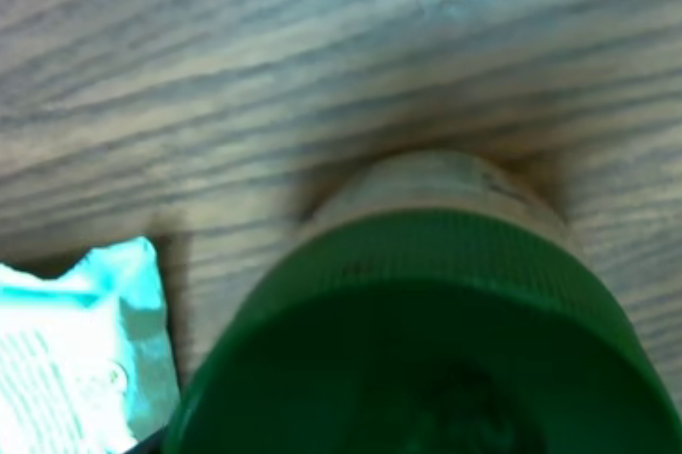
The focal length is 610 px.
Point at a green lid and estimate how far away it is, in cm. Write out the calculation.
Location: (425, 425)
Endpoints: (187, 390), (664, 390)
Size in pixels = 664 − 187 = 477 px
Real size ≈ 5.3 cm
Distance from the camera = focal length × real size / size in pixels = 610 × 5.3 / 477 = 6.8 cm
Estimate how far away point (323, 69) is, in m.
0.140
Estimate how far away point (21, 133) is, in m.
0.146
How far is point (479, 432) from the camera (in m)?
0.069
